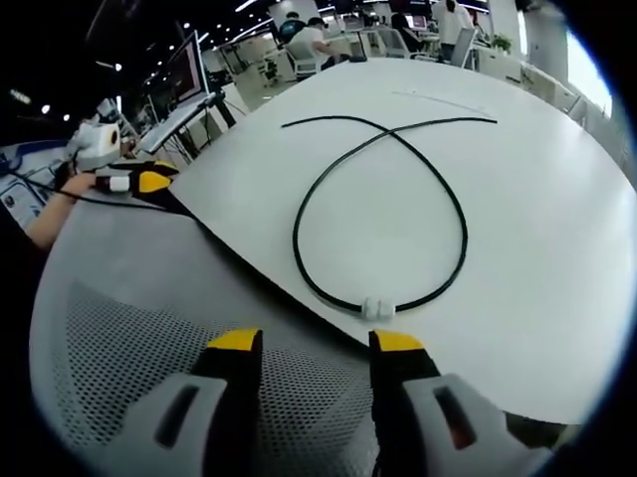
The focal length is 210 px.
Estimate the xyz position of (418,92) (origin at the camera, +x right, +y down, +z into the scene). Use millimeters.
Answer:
(286, -431, 446)

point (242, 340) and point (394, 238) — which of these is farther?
point (394, 238)

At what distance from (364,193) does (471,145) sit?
0.816 ft

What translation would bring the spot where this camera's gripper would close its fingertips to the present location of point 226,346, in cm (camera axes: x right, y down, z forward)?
(-4.8, -1.2, -4.1)

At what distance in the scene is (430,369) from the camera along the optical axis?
0.065 m

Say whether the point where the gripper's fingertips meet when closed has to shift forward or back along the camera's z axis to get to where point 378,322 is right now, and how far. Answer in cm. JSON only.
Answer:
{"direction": "forward", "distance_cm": 6.9}

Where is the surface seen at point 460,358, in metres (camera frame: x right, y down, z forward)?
(0.138, 0.115, 0.149)

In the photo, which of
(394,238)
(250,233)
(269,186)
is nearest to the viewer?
(394,238)

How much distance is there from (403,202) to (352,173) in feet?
0.318

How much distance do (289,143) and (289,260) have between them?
0.941ft

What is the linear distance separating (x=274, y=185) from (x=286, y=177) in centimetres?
2.5

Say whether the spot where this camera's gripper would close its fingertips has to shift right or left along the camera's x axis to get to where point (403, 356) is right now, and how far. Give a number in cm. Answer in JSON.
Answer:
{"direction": "right", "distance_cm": 3.3}

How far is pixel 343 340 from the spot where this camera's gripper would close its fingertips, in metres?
0.085

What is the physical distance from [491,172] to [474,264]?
18.6cm

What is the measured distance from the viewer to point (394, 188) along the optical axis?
0.915ft

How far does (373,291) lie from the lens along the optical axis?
0.213m

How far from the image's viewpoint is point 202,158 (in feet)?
1.754

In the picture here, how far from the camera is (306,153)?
1.244 ft

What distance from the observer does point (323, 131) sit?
1.346 feet

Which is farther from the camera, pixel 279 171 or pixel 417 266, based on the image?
pixel 279 171

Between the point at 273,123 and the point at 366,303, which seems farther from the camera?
the point at 273,123

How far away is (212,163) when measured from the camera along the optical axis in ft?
1.597

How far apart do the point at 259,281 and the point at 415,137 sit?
14.43 inches

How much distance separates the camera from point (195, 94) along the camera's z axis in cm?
48.1

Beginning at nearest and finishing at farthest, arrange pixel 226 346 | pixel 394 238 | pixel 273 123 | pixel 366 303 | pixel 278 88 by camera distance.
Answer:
pixel 226 346 → pixel 366 303 → pixel 394 238 → pixel 273 123 → pixel 278 88

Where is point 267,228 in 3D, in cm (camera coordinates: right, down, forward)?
(-7.7, -2.0, 30.1)

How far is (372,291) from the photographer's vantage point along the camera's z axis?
0.701 feet
